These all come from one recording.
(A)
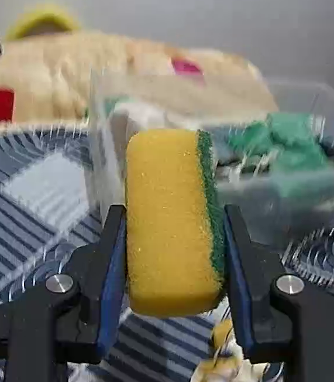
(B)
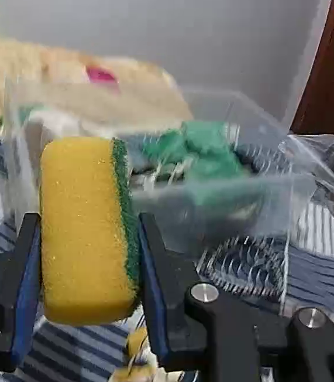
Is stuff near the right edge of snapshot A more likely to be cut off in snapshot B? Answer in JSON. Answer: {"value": "no"}
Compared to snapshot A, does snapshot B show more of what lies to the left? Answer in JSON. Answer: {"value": "no"}
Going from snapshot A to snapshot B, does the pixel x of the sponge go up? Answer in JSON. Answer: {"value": "no"}
